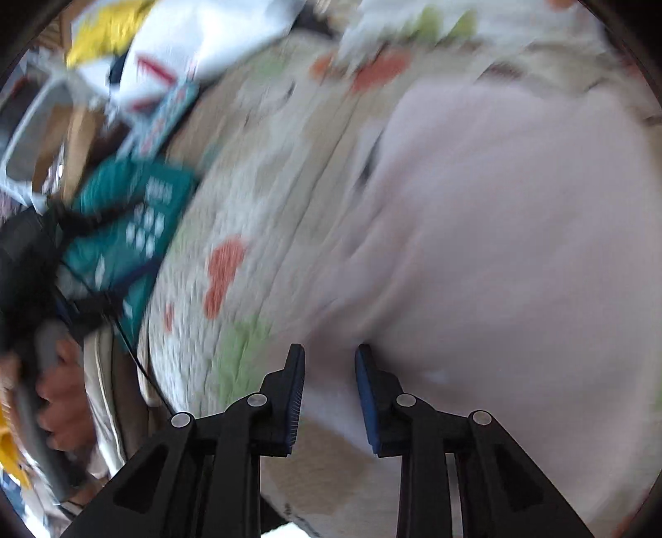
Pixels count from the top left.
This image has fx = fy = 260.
distance from camera to pixel x=242, y=429?
A) 6.4 cm
B) 0.9 cm
C) 3.3 cm
D) 1.7 cm
Answer: A
Looking at this photo, what's the depth of pixel x=327, y=218?
A) 44.2 cm
B) 21.2 cm
Answer: B
closer one? pixel x=130, y=366 / pixel x=380, y=429
A) pixel x=380, y=429
B) pixel x=130, y=366
Answer: A
depth of pixel x=504, y=364
A) 10.8 cm
B) 5.3 cm
Answer: A
